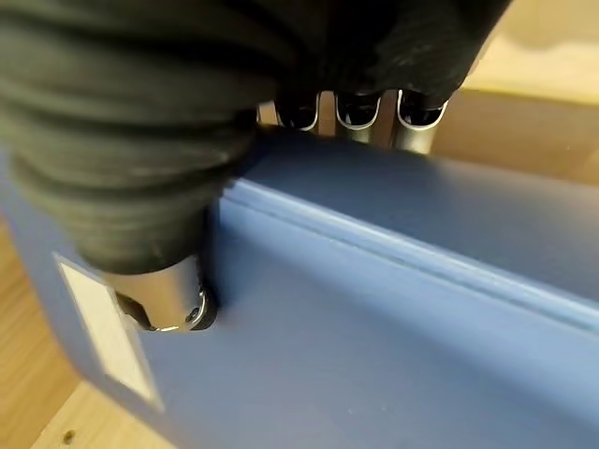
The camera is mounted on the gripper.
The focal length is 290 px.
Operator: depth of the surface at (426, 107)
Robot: around 0.108 metres
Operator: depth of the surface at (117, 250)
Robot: around 0.070 metres
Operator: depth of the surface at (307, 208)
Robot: around 0.071 metres
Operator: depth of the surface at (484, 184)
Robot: around 0.081 metres
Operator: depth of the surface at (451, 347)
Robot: around 0.074 metres
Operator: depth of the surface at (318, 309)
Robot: around 0.083 metres
